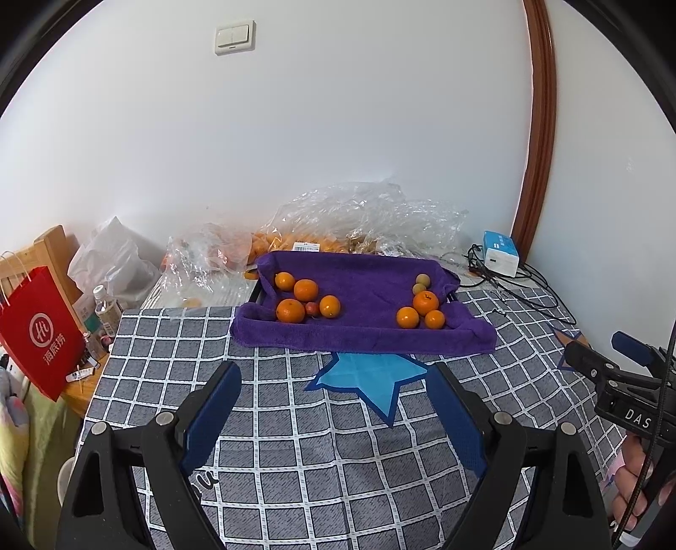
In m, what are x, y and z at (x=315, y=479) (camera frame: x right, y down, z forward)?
(-0.017, 0.176, 0.201)

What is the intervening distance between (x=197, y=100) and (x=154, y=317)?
46.7cm

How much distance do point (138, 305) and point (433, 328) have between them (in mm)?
633

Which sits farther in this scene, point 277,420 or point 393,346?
point 393,346

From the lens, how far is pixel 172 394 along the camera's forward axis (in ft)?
0.861

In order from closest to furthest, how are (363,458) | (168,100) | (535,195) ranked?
(363,458) → (168,100) → (535,195)

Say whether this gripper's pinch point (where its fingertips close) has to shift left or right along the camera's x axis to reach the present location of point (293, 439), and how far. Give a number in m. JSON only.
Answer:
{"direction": "left", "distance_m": 0.042}

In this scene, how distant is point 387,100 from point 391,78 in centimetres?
5.8

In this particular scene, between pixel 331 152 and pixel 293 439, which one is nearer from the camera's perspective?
pixel 293 439

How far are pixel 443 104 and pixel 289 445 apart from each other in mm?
707

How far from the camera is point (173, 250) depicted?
420 millimetres

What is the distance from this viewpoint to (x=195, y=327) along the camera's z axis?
356mm

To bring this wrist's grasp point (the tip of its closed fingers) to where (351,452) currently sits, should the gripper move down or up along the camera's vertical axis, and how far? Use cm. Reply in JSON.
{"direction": "down", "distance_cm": 12.5}

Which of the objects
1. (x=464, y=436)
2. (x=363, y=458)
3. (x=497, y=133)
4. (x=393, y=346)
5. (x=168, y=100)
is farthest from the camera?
(x=497, y=133)

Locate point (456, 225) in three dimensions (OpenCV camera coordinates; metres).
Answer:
(0.292, -0.160, 0.551)

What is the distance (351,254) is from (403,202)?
0.192 metres

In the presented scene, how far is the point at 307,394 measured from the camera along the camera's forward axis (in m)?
0.288

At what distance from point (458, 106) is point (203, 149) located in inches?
23.97

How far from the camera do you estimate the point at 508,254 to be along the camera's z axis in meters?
0.503

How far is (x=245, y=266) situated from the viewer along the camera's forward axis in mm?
444

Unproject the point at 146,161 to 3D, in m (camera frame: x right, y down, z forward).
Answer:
(-0.456, -0.322, 0.450)

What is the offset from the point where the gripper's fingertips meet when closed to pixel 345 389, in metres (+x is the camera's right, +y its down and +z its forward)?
(0.015, 0.079, 0.165)

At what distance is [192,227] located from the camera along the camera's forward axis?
17.86 inches

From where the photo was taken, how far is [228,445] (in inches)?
8.68

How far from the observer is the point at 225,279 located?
0.427 metres

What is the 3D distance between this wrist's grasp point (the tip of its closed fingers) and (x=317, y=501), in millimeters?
166
